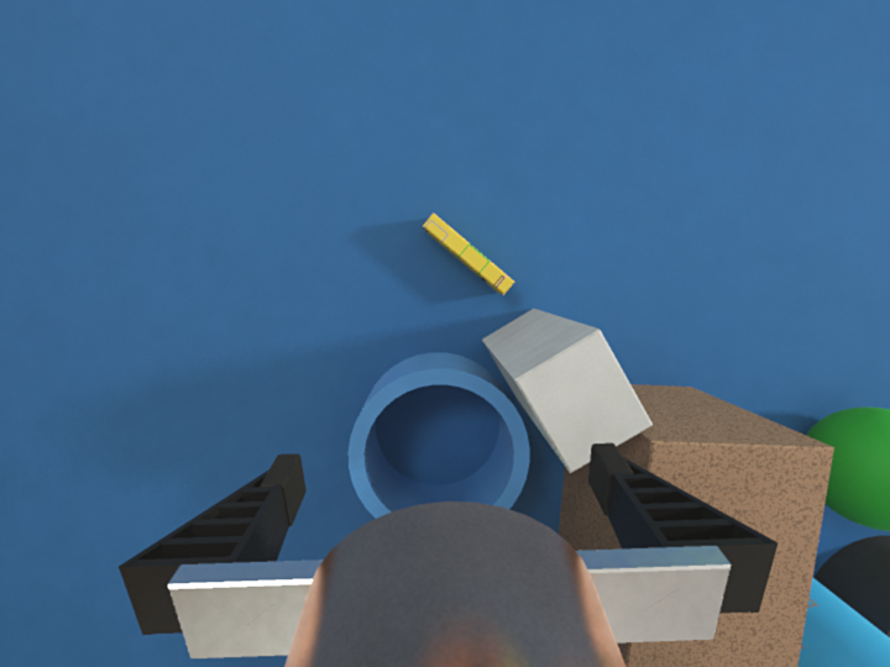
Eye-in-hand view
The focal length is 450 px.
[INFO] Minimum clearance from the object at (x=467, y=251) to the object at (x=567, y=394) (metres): 0.02 meters
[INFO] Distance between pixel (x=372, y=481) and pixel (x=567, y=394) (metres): 0.12 meters
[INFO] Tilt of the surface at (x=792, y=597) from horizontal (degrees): 0 degrees
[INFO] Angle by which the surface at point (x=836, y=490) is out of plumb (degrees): 14 degrees
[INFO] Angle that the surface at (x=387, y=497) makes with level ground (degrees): 90 degrees
